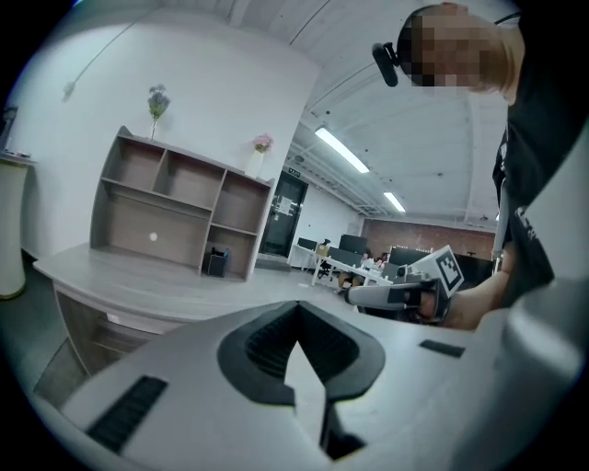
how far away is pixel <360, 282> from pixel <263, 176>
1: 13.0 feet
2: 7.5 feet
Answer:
2: 7.5 feet
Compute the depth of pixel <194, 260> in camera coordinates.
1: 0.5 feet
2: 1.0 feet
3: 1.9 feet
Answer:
3: 1.9 feet
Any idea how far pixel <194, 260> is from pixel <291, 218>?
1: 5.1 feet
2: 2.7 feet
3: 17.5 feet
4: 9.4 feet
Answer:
4: 9.4 feet
